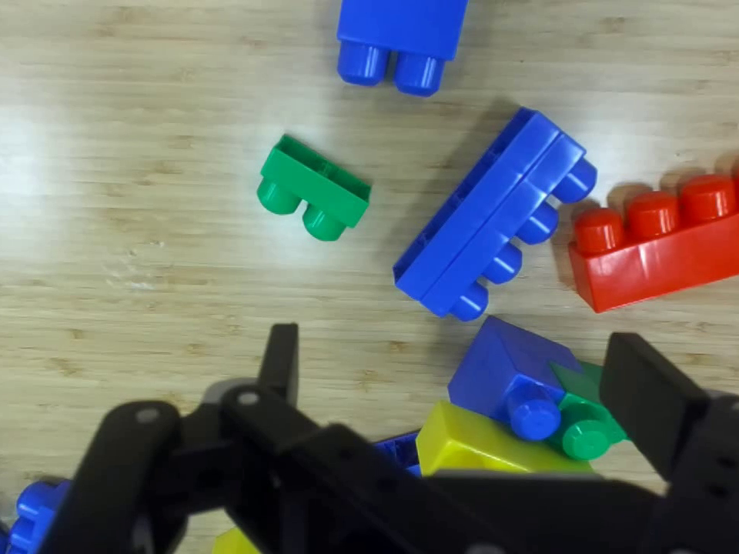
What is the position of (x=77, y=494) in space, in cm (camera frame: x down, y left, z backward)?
(3.3, 4.5, -8.5)

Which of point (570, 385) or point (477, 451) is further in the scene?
point (570, 385)

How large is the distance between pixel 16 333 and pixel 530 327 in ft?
1.171

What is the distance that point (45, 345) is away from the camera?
0.393 m

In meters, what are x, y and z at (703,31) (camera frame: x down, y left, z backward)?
(-0.138, -0.188, -0.324)

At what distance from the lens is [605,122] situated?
0.342m

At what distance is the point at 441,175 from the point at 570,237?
0.094 m

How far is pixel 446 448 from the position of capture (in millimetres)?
285

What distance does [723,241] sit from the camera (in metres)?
0.333

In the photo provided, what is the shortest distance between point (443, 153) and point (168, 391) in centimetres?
25.6

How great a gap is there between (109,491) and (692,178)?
371 mm

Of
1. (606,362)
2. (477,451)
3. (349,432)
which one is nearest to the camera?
(349,432)

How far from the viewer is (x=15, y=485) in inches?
17.28

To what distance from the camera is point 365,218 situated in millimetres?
362

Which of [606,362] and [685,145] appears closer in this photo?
[606,362]

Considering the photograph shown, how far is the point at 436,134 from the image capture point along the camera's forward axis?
13.49 inches

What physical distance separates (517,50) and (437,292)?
0.147 metres

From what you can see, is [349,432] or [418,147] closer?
[349,432]

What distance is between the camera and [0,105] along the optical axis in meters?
0.333

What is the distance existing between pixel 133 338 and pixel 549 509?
0.359 m

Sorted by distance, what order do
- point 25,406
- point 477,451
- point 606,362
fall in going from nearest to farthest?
point 606,362 < point 477,451 < point 25,406

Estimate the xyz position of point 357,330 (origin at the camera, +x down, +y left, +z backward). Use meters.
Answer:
(0.037, 0.008, -0.391)

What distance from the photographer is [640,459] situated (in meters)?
0.431
